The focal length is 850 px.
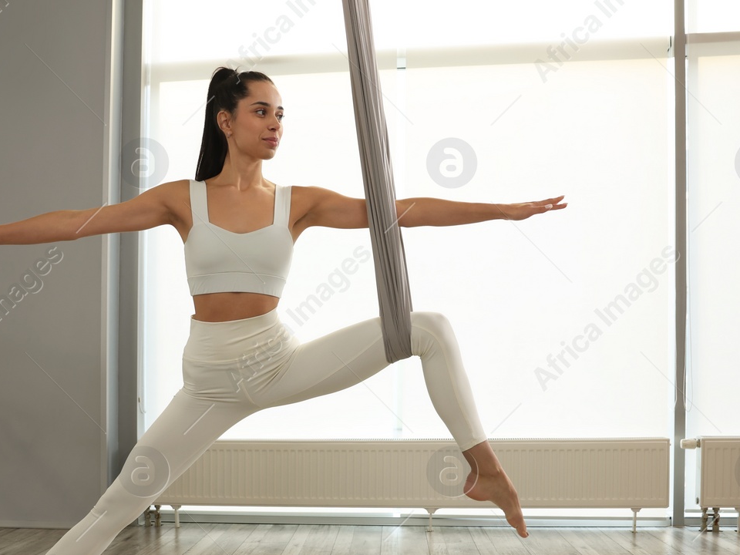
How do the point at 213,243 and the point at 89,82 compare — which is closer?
the point at 213,243

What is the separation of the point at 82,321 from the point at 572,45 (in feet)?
9.33

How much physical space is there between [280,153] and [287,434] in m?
1.44

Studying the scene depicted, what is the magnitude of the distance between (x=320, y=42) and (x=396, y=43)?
15.5 inches

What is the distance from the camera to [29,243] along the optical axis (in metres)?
2.19

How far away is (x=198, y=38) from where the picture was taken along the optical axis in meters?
4.48

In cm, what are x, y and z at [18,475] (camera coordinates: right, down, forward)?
(-178, 100, 412)

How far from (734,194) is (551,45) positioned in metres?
1.19

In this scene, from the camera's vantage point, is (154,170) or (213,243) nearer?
(213,243)

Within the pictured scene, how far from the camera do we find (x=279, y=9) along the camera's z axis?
175 inches

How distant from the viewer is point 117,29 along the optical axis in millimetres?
4408

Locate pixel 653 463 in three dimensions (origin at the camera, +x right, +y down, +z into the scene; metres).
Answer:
(1.35, 0.90, 4.16)

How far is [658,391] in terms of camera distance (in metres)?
4.35

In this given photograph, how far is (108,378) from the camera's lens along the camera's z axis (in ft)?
13.8

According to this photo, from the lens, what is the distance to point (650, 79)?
14.7 feet

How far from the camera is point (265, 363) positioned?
2199mm

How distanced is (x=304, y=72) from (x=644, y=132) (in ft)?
5.75

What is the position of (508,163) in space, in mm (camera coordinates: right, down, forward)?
(690, -569, 4384)

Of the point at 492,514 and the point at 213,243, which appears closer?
the point at 213,243

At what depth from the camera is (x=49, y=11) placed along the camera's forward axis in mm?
4359

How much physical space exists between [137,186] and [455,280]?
5.61 feet
